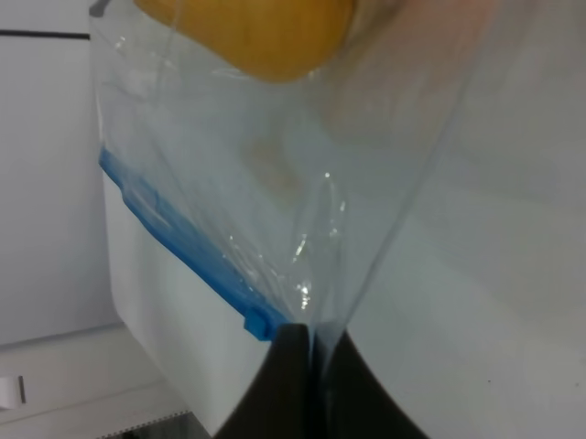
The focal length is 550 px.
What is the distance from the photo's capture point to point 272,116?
1.035ft

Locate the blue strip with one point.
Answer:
(175,246)

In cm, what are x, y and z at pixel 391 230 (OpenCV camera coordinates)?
(4.4, 0.4, 24.4)

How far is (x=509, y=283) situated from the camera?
0.648ft

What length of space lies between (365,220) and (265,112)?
10.4 centimetres

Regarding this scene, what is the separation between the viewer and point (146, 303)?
559mm

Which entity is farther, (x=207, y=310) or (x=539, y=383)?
(x=207, y=310)

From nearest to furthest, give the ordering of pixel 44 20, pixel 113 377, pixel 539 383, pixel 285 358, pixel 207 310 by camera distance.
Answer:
pixel 285 358, pixel 539 383, pixel 207 310, pixel 44 20, pixel 113 377

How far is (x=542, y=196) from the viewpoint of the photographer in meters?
0.18

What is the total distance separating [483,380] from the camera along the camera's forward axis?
0.21 m

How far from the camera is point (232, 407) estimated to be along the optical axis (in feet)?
1.35

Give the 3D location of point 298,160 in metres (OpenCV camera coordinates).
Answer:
(0.004, -0.034, 0.298)

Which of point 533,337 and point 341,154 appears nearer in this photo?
point 533,337

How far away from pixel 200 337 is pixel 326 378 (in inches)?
14.62

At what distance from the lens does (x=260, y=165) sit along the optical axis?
0.33 m

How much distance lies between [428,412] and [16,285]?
0.65m

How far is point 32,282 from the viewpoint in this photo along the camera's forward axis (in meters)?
0.74

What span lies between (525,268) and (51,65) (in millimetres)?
635
